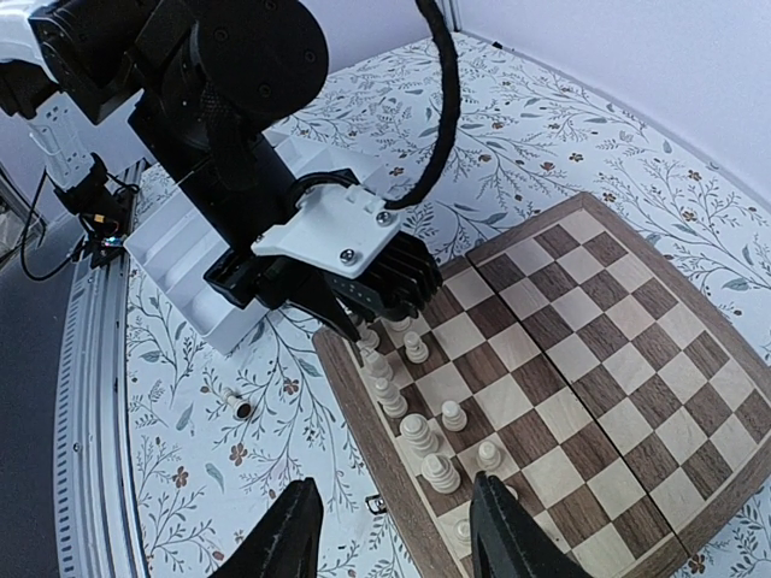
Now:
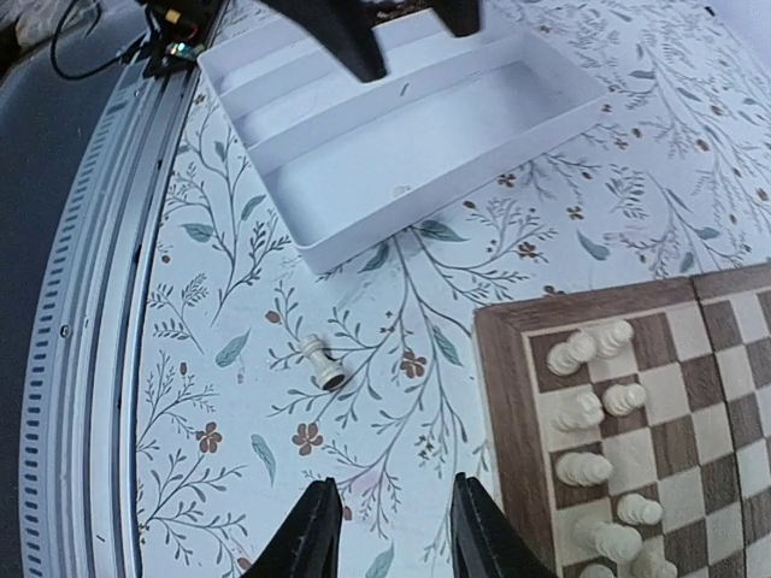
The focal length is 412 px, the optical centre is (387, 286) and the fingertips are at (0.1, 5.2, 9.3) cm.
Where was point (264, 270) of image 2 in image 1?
[194, 364]
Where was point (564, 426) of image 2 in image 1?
[382, 383]
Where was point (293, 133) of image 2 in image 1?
[194, 273]
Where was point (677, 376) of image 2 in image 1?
[466, 320]
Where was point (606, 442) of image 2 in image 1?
[418, 381]
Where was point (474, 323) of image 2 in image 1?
[314, 344]
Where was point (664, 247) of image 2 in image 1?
[455, 245]
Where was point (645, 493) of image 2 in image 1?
[463, 404]
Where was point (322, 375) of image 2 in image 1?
[235, 408]
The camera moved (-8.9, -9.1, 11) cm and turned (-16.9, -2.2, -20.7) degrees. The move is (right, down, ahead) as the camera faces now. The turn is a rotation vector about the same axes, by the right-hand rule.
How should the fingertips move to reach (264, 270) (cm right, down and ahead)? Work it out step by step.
Match in image 1: (194, 364)
Lens distortion: noticeable, but triangulation still works here
Without the rotation = (194, 364) rotated by (16.9, 2.2, 20.7) degrees = (217, 174)
Shift in y = 174 - 270 = -96 px
Pixels from centre = 174 - 286 = -112 px
Depth = (focal length × move down - pixels from centre × move ahead) / shift = (412 × (-9.1) - (-112) × 11) / (-96) = (-3749.2 - (-1232)) / (-96) = -2517.2 / (-96) = 26.2 cm
Right of the camera ≈ -8.1 cm
Down from the camera ≈ -1.0 cm
Offset = (right, down, depth) - fingertips = (-8.1, -1.0, 26.2) - (0.1, 5.2, 9.3) = (-8.2, -6.2, 16.9) cm
Between the fingers? no
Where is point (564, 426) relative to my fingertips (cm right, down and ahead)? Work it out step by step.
Match in image 1: (382, 383)
Lens distortion: too large to triangulate
Estimated depth ≈ 18.6 cm
Right of the camera ≈ 8.9 cm
Down from the camera ≈ 7.1 cm
Offset = (right, down, depth) - fingertips = (8.9, 7.1, 18.6) - (0.1, 5.2, 9.3) = (8.8, 1.9, 9.3) cm
Between the fingers? no
